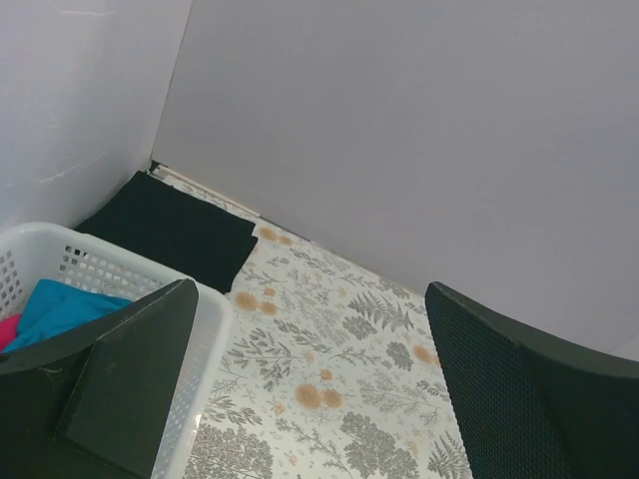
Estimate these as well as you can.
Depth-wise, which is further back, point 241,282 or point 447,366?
point 241,282
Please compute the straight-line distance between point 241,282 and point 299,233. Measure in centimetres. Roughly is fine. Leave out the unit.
25
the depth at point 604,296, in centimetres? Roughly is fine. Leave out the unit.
90
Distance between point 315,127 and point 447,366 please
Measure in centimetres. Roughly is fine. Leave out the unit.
68
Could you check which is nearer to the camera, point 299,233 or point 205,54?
point 205,54
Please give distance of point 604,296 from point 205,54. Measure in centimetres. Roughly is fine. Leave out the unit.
101
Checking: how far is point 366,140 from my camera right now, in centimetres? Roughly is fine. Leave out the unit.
76
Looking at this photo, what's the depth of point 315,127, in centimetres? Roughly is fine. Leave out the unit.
75
